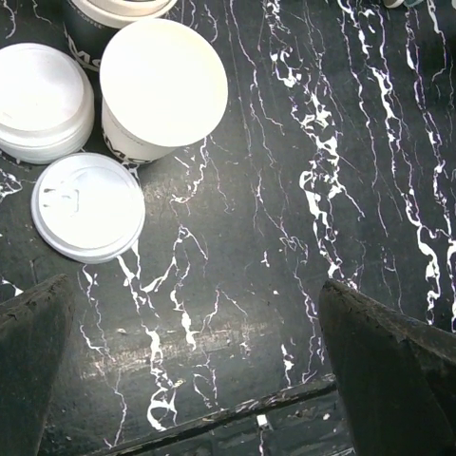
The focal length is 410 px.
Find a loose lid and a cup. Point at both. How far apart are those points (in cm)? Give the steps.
Loose lid: pixel (87, 207), depth ≈ 33.4 cm
Cup: pixel (162, 85), depth ≈ 27.2 cm
Offset across the image ≈ 10.2 cm
Depth offset = 33.4 - 27.2 = 6.2 cm
Total distance = sqrt(offset across the image^2 + depth offset^2) = sqrt(10.2^2 + 6.2^2) = 11.9 cm
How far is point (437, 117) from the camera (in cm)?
51.4
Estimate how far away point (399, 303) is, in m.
0.469
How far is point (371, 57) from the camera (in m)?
0.484
